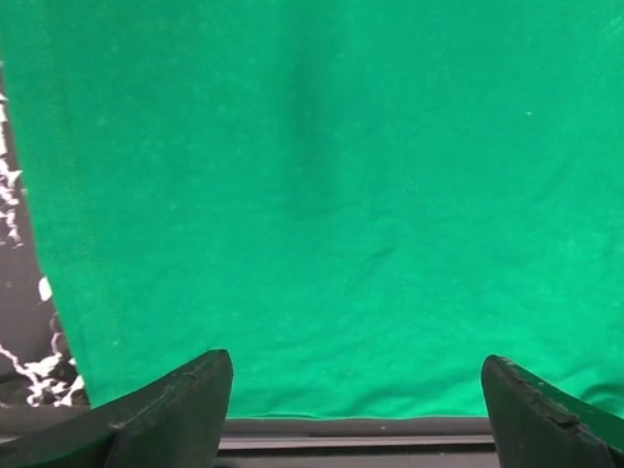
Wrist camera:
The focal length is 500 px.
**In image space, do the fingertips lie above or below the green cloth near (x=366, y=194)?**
below

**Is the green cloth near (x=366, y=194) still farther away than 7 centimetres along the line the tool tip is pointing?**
yep

